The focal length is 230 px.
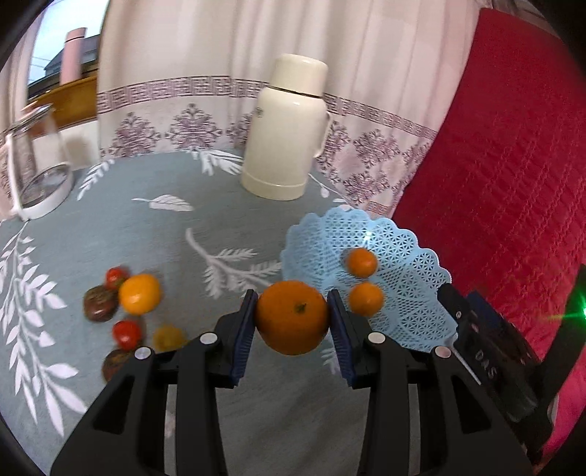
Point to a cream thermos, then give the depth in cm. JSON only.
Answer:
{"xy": [286, 126], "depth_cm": 31.0}

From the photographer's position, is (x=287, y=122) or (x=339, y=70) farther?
(x=339, y=70)

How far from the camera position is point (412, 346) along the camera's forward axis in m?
0.19

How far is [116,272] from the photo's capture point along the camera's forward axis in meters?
0.18

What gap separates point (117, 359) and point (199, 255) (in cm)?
15.3

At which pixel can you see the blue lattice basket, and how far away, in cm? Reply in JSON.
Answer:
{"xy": [410, 293], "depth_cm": 26.3}

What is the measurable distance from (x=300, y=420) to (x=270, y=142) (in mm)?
356

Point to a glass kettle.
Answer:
(35,164)

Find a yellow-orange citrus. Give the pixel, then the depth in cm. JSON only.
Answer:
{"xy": [139, 294], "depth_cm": 16.8}

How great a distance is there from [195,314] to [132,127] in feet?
1.58

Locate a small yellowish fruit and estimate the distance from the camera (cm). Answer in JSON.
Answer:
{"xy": [169, 337], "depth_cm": 15.5}

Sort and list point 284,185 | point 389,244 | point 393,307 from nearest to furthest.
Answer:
point 393,307
point 389,244
point 284,185

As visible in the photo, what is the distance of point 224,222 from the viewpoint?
0.31 meters

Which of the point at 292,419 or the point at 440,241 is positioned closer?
the point at 292,419

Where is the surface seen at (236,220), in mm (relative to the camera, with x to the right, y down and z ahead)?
(-77, -28, 314)

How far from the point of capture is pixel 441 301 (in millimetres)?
161

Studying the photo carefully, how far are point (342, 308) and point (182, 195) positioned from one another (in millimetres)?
320

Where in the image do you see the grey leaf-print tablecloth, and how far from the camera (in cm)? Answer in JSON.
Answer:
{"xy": [154, 234], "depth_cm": 25.6}

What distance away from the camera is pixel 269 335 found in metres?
0.10

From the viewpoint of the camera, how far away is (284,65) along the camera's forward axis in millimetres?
261

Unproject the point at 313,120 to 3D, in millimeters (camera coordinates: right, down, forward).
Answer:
(35, -187, 317)

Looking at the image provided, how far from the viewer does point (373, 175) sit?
2.528ft

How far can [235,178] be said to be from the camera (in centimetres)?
41.6
